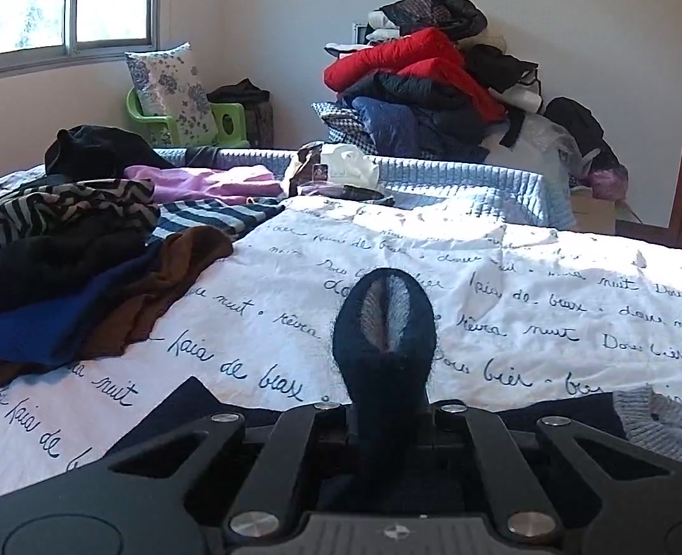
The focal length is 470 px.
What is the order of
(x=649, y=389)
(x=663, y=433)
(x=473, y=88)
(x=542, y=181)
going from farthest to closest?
1. (x=473, y=88)
2. (x=542, y=181)
3. (x=649, y=389)
4. (x=663, y=433)

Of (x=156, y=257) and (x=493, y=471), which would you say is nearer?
(x=493, y=471)

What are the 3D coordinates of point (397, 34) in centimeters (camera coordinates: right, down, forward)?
(21.4, -101.1, 176.9)

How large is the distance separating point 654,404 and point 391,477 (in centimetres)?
25.8

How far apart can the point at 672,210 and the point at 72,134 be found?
255.4 centimetres

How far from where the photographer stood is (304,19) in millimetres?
2335

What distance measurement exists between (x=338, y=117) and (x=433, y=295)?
4.472ft

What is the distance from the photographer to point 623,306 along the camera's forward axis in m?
0.389

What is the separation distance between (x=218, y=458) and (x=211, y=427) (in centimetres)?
1.2

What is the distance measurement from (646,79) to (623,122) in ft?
0.865

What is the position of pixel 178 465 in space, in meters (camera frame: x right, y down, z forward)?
(-0.031, 0.034, 0.079)

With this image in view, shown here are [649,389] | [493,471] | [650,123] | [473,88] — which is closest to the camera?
[493,471]

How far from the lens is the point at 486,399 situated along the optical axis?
0.947ft

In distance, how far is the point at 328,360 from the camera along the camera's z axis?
0.331m

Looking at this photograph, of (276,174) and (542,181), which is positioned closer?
(542,181)

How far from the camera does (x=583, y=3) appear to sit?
5.819ft

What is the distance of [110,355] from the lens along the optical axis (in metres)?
0.339

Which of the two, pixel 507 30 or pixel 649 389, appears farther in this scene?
pixel 507 30

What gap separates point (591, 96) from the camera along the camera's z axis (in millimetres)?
1945

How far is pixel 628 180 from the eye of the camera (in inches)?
71.88

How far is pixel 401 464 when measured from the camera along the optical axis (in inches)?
3.95

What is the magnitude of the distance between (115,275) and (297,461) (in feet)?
1.205

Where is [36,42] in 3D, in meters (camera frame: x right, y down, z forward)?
(-1.353, -0.994, 1.535)
